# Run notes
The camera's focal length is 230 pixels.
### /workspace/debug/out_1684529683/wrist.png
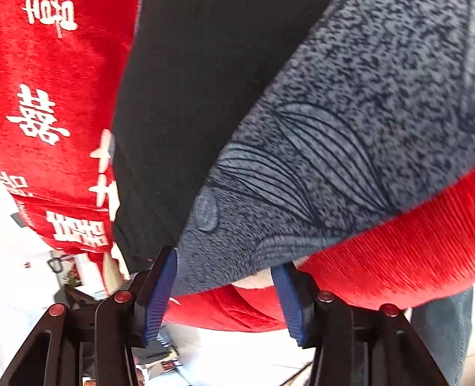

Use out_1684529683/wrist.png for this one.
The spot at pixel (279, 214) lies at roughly 78 mm from the camera.
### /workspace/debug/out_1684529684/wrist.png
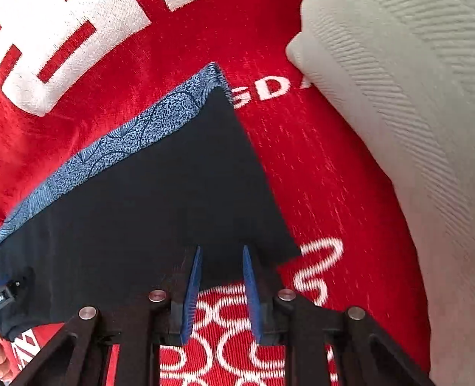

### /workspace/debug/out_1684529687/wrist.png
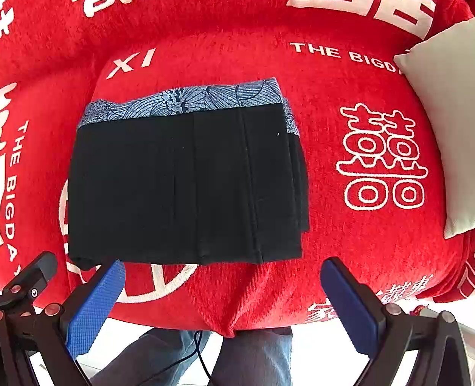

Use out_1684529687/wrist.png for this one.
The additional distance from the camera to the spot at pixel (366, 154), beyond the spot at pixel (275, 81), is 74 mm.
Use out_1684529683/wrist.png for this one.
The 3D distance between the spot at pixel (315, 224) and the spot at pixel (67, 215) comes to 1201 mm.
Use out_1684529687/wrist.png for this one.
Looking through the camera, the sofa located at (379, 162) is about 305 mm away.
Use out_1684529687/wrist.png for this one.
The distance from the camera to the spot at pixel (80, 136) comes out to 254 mm.
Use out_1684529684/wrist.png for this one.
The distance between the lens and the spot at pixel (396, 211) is 144 mm.
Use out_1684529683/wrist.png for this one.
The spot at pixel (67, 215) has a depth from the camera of 912 mm.
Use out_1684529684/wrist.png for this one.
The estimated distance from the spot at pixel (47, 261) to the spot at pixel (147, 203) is 170 mm.
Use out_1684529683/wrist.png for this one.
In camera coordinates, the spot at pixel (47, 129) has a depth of 444 mm.
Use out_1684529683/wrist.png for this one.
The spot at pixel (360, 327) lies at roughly 60 mm from the camera.
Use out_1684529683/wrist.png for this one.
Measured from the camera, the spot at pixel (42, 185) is 645 mm away.
